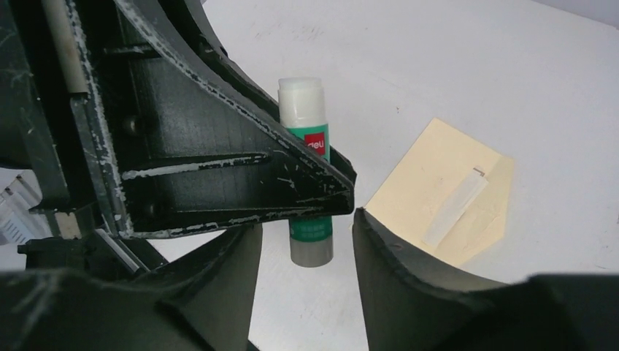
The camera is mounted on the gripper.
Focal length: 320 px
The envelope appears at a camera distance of 44.8 cm.
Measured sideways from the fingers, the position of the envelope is 18.6 cm right.
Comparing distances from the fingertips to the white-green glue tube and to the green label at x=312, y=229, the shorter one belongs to the green label.
